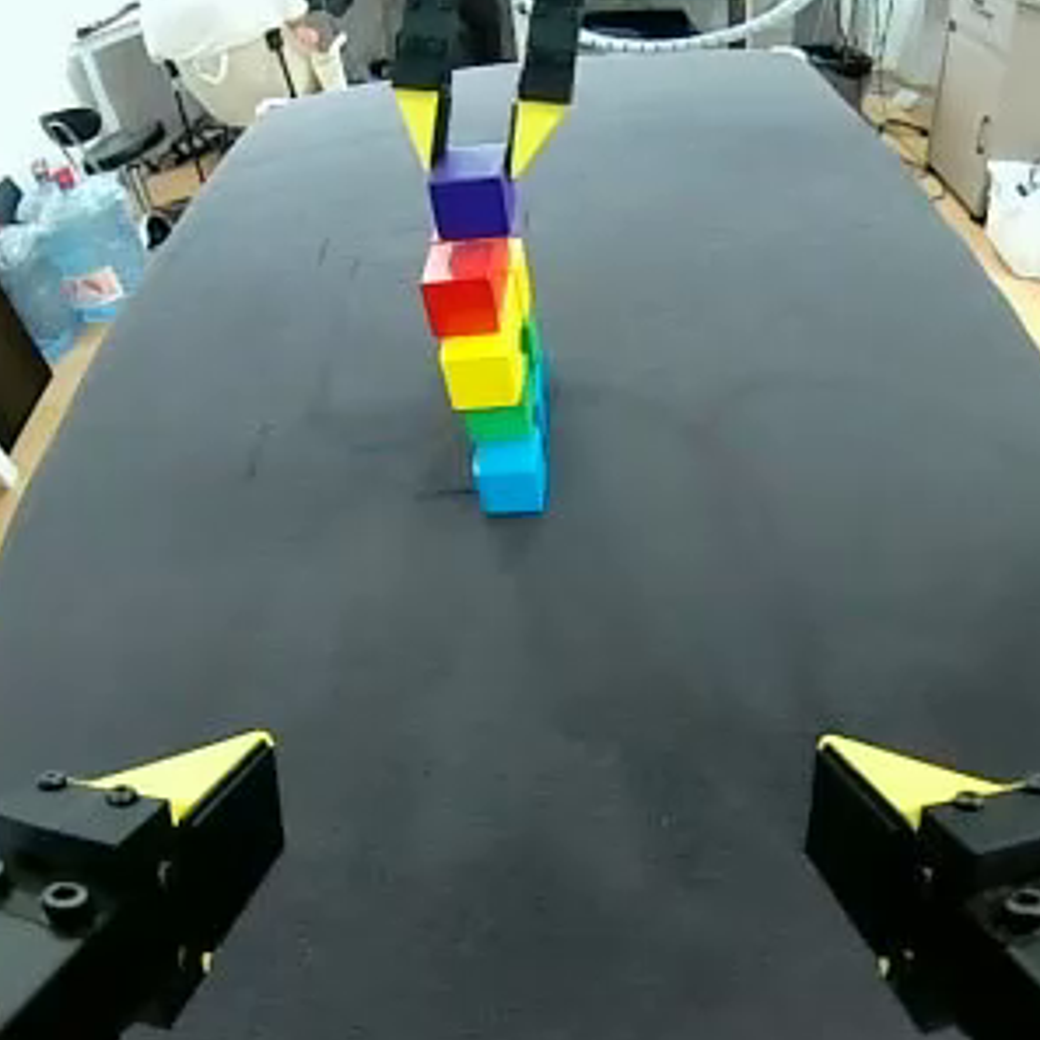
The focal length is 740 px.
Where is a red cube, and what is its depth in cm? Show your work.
Location: (463, 271)
Opposite edges: (465, 239), (465, 334)
Size in the image = 334 - 239 = 95 px
Real size: about 4.2 cm
Depth = focal length * real size / size in the image = 740 * 4.2 / 95 = 32.7 cm
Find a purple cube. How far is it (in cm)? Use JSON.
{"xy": [474, 197], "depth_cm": 28.9}
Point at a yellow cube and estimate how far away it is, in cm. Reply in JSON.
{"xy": [481, 365], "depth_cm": 31.4}
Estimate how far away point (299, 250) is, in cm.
56.2
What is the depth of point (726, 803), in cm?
26.5
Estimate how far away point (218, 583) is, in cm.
35.7
